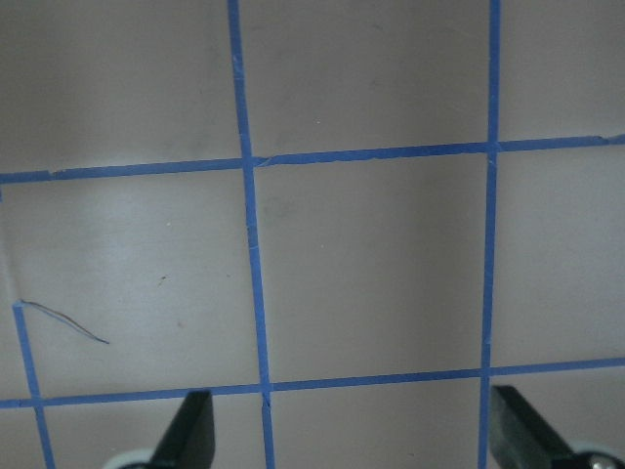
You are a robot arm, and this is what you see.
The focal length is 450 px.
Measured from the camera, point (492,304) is 47.7 cm away.
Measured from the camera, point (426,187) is 44.8 cm away.
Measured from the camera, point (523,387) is 49.9 cm away.
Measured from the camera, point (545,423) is 11.9 cm away.
